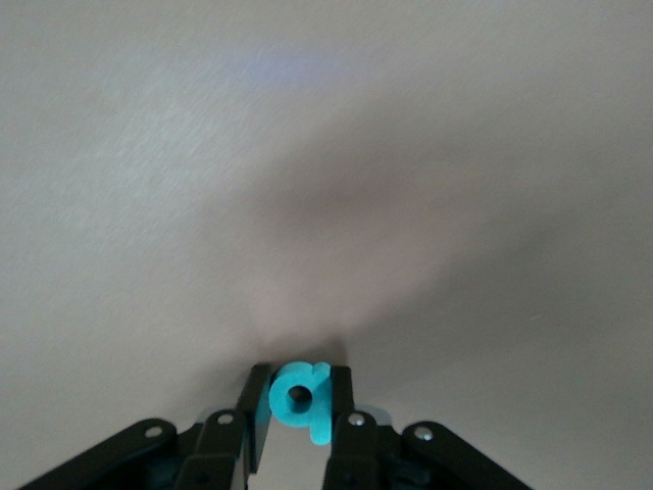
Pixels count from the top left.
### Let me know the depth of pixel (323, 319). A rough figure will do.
16 centimetres

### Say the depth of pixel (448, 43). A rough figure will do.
14 centimetres

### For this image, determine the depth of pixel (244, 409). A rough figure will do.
13 centimetres

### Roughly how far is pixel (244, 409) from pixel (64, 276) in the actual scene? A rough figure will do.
9 centimetres

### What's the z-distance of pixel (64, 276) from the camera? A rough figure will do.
15 centimetres

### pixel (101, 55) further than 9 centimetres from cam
Yes

